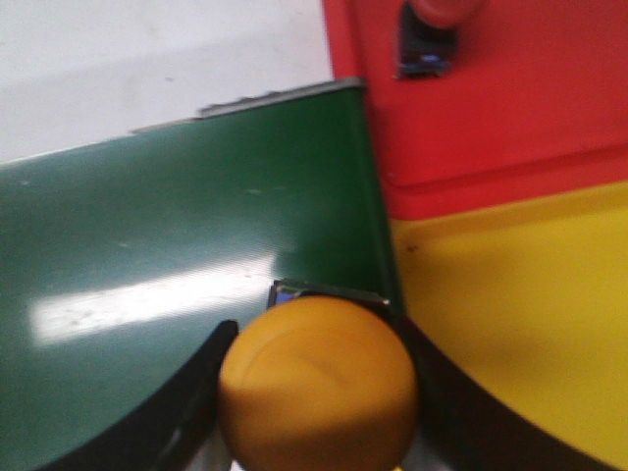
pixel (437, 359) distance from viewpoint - 91 millimeters
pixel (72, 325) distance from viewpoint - 216 millimeters
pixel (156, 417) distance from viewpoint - 74 millimeters
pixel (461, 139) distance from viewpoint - 292 millimeters
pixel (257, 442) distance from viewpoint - 81 millimeters
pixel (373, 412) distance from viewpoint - 82 millimeters
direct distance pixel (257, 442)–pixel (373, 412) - 20 millimeters
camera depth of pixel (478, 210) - 259 millimeters
